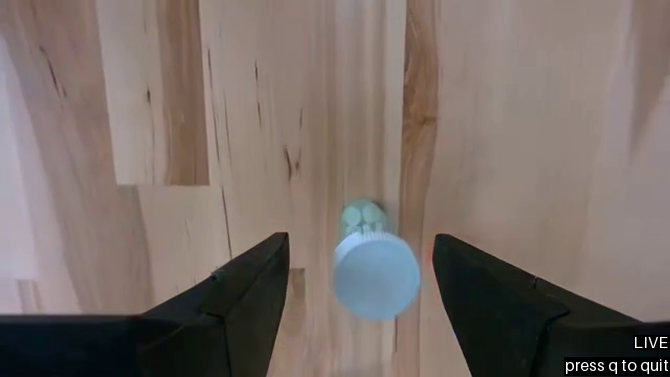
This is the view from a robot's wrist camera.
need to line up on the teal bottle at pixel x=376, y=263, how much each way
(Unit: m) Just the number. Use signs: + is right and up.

(0.002, -0.001)

